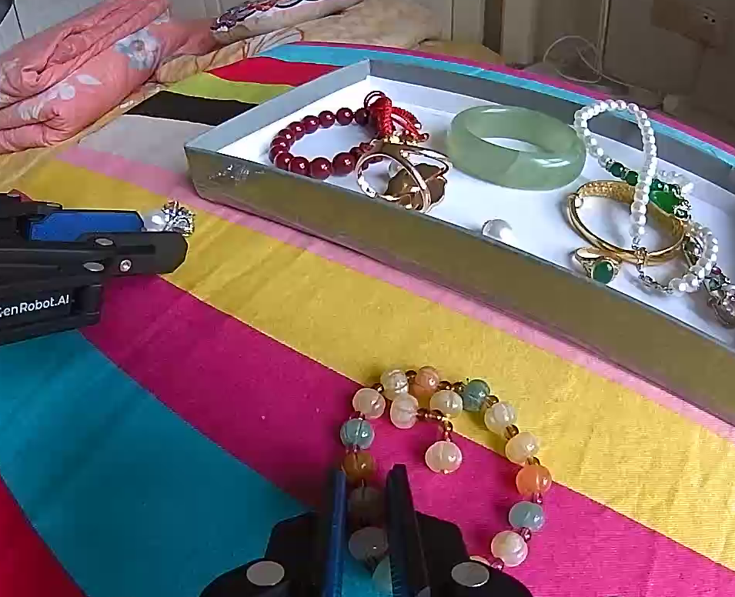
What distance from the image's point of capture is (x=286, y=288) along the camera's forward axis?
0.619ft

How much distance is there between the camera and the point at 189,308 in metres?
0.184

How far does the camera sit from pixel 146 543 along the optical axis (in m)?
0.114

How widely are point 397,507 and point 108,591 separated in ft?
0.299

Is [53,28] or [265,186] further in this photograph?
[53,28]

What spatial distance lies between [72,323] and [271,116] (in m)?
0.189

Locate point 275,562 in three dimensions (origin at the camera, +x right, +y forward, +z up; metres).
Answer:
(-0.017, 0.075, -0.047)

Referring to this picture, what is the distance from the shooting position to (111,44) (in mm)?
921

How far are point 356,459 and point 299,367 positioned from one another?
0.042 metres

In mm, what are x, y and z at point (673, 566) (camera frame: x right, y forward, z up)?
(89, 99, -73)

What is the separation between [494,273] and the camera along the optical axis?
0.526 feet

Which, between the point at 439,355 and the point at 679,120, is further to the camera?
the point at 679,120

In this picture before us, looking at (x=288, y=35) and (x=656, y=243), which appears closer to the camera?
(x=656, y=243)

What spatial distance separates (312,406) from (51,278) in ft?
0.295

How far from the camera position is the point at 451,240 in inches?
6.39

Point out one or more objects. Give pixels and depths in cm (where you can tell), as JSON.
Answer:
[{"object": "pastel bead bracelet", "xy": [451, 445]}, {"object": "tray", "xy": [512, 291], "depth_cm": 16.0}]

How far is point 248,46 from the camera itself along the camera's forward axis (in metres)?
0.910

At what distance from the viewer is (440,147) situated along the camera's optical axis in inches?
10.56
